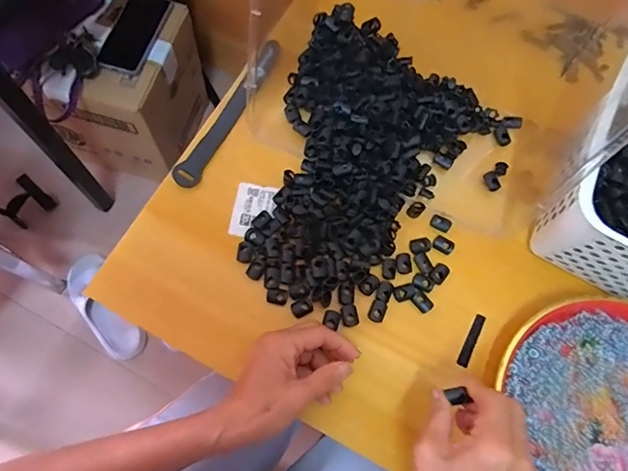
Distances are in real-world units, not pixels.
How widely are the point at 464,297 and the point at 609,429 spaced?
169mm

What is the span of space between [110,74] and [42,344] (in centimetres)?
54.0

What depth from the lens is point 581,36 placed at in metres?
0.573

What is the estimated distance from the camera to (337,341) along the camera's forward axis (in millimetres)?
391

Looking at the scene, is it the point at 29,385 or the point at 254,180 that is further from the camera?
the point at 29,385

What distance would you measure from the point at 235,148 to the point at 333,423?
289 mm

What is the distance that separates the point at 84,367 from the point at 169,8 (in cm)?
70.5

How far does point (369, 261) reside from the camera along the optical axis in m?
0.455

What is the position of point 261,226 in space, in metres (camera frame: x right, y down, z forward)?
(-0.053, -0.009, 0.454)

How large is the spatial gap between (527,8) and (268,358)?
0.543m

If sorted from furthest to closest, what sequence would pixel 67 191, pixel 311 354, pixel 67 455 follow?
pixel 67 191 > pixel 311 354 > pixel 67 455

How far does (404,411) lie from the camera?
0.417 meters

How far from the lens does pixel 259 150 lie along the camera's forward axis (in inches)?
19.09

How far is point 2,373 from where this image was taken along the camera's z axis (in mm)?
857

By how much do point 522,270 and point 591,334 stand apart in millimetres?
83

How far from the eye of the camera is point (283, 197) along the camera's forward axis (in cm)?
46.6

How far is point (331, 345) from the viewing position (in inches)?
15.33

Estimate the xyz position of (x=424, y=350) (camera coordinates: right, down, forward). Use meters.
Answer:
(0.103, 0.108, 0.434)

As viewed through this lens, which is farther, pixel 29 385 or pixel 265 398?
pixel 29 385

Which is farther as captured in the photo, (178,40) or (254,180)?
(178,40)

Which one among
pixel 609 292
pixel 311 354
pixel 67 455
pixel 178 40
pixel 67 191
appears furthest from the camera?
pixel 67 191

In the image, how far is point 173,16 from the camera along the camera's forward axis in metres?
0.804

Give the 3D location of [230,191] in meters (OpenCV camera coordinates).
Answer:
(-0.089, -0.047, 0.482)
